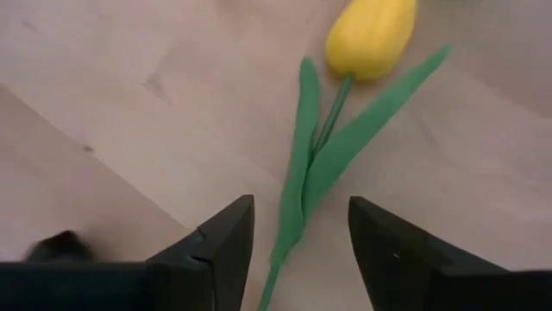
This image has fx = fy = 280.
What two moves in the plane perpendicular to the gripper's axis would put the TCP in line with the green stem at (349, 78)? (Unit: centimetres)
2.4 cm right, then 4.4 cm up.
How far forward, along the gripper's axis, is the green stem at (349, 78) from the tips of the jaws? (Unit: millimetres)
About 43 mm.
